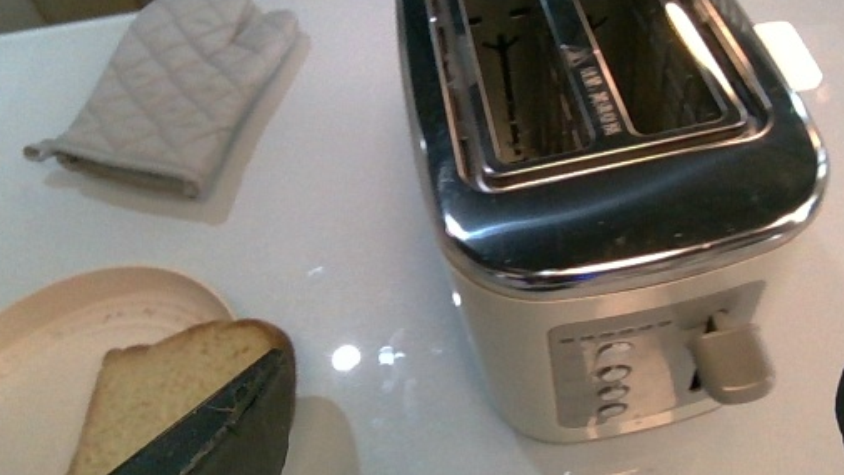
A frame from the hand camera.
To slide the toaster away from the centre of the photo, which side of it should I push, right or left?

left

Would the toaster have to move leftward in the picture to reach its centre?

yes

